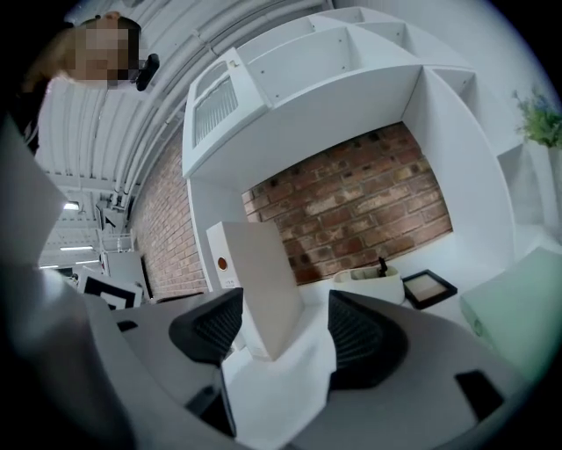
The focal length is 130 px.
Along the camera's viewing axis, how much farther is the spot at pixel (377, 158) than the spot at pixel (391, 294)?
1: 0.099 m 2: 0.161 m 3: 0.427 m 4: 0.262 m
2
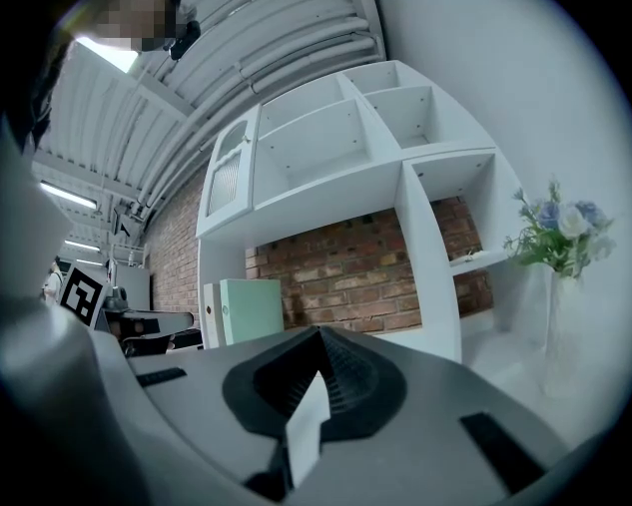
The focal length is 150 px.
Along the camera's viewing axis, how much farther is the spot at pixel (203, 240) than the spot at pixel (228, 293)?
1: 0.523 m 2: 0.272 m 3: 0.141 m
3
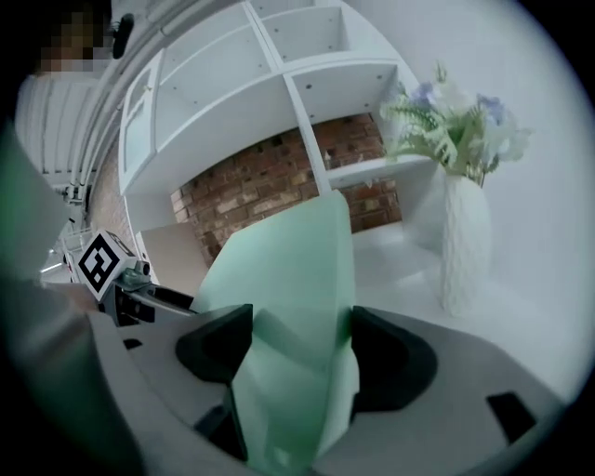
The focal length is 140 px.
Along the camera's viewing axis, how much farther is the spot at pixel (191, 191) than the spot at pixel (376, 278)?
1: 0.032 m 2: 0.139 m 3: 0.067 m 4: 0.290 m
4
